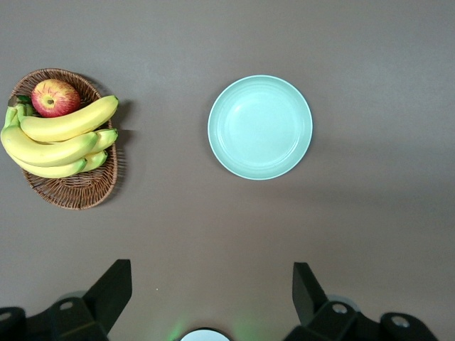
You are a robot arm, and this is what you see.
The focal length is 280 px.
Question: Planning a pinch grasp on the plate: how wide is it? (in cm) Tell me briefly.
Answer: About 20.2 cm, judging by the image.

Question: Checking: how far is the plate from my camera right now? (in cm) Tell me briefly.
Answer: Somewhere near 54.8 cm.

